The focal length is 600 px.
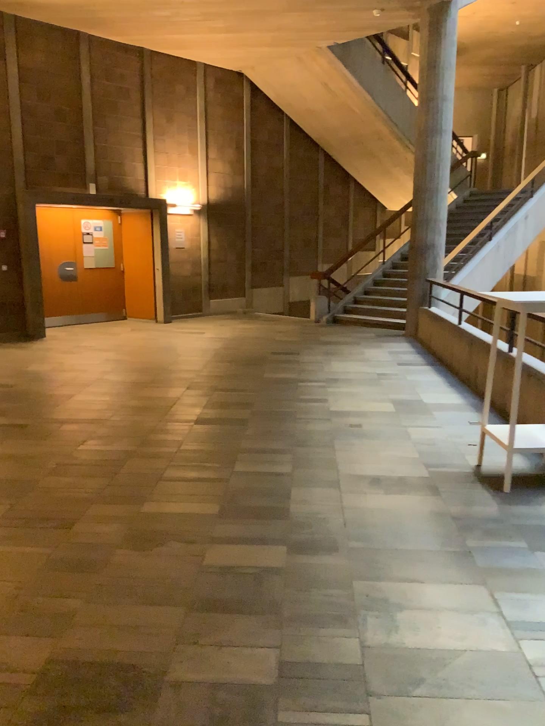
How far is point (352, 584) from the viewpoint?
8.84 feet

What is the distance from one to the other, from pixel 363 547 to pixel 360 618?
23.0 inches

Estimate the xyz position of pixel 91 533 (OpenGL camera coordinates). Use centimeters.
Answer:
(-94, -93, -316)

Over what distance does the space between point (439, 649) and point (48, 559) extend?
1.83 meters

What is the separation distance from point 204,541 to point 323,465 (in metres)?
1.27

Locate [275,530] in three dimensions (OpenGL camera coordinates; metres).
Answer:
(0.02, -0.93, -3.19)

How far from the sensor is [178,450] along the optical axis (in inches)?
172

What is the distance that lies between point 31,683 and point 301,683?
36.7 inches

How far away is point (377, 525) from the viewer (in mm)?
3258

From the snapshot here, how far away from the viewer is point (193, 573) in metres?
2.78

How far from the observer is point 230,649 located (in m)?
2.26

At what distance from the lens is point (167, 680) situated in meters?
2.11

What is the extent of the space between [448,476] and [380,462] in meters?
0.47

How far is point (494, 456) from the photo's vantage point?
13.6ft

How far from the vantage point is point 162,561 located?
2875 mm

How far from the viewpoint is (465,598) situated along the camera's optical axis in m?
2.59

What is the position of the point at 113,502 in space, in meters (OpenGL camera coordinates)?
(-0.92, -0.86, -3.54)
